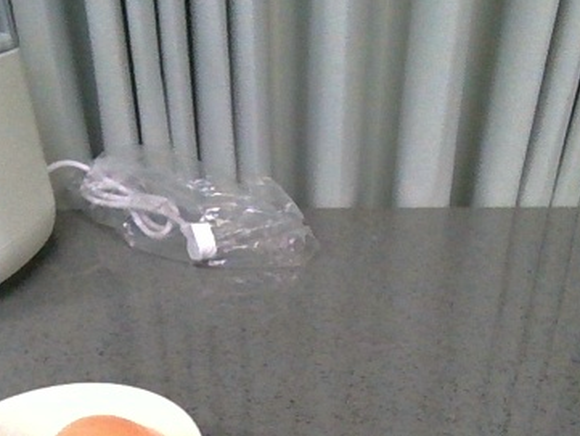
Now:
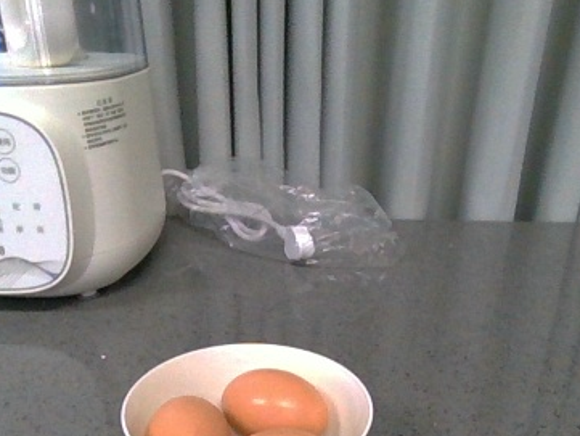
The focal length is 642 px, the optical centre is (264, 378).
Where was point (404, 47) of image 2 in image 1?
[319, 19]
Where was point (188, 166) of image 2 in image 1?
[92, 155]
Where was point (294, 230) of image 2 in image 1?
[194, 228]
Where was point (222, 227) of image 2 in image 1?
[123, 224]
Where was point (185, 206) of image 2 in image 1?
[87, 200]
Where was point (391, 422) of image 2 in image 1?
out of view
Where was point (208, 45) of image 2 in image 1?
[100, 21]
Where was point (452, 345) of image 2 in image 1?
[351, 362]
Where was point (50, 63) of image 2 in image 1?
out of view
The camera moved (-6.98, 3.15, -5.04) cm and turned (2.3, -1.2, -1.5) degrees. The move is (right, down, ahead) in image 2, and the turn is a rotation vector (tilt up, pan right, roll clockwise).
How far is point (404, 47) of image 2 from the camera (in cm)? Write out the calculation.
Same point in image 1: (319, 19)
Lens distortion: small
Corrected for the turn = (319, 19) rotated by (-2.3, 1.2, 1.5) degrees = (340, 53)
Disparity in x = 340 - 404 = -64 px
Pixels from centre = 340 - 264 = 76 px
Depth = (focal length * move right - pixels from centre * move ahead) / disparity = (642 * (-6.98) - 76 * (-5.04)) / (-64) = (-4481.16 - (-383.04)) / (-64) = -4098.12 / (-64) = 64.0 cm
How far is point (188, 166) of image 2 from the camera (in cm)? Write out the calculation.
Same point in image 1: (92, 155)
Lens distortion: small
Corrected for the turn = (92, 155) rotated by (-2.3, 1.2, 1.5) degrees = (114, 180)
Disparity in x = 114 - 188 = -74 px
Pixels from centre = 114 - 264 = -150 px
Depth = (focal length * move right - pixels from centre * move ahead) / disparity = (642 * (-6.98) - (-150) * (-5.04)) / (-74) = (-4481.16 - 756) / (-74) = -5237.16 / (-74) = 70.8 cm
